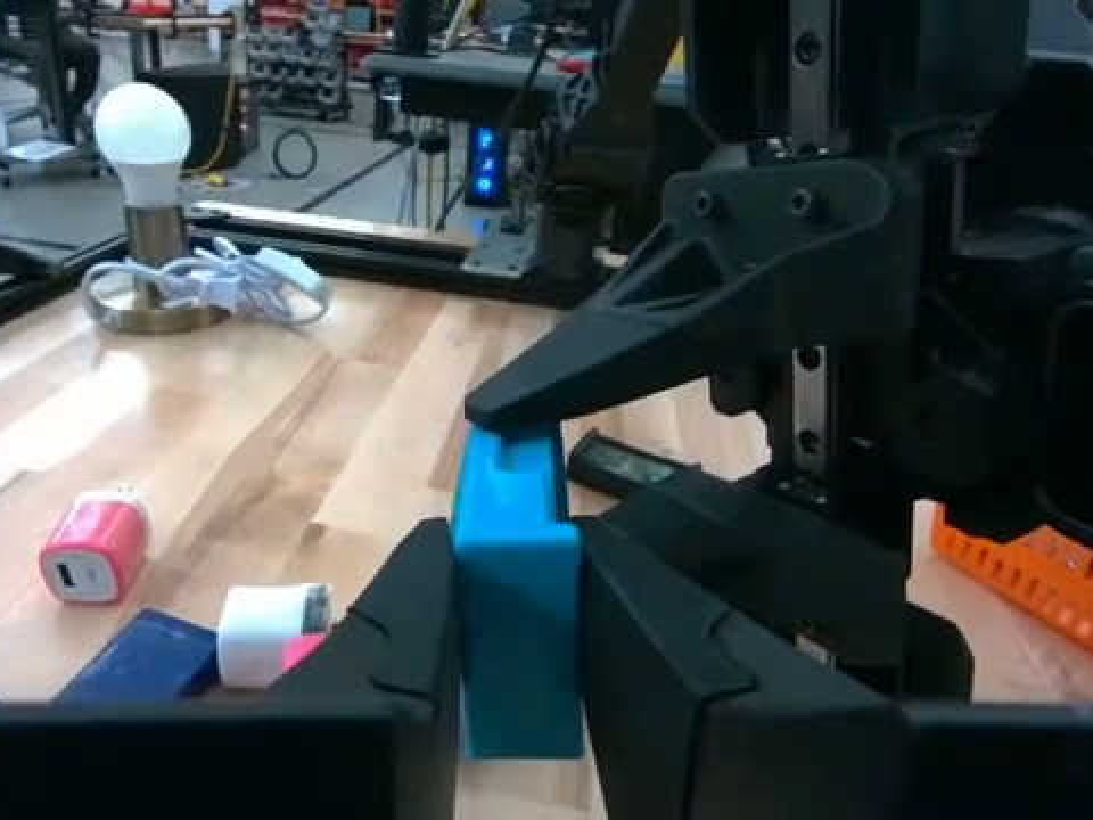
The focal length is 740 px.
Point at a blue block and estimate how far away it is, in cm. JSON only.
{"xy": [515, 538], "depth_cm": 8.8}
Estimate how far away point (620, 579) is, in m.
0.082
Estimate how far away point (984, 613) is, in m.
0.315
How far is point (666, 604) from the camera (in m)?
0.076
